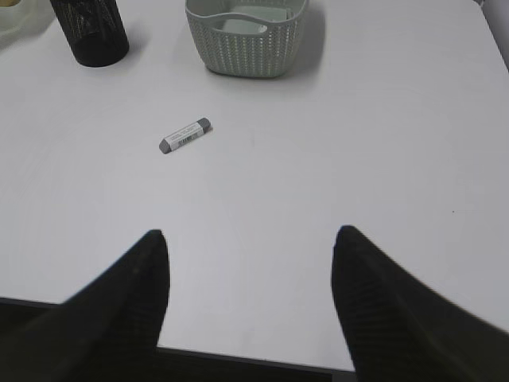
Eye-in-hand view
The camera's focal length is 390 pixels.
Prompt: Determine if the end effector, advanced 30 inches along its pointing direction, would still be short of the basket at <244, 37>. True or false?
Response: False

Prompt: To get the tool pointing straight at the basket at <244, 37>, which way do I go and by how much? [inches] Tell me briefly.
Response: Move the gripper 0.1 inches left and 1.2 inches up.

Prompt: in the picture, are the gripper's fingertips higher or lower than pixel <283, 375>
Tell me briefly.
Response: In the picture, the gripper's fingertips appear higher than pixel <283, 375>.

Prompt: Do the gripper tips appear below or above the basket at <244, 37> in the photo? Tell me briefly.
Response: In the photo, the gripper tips are below the basket at <244, 37>.

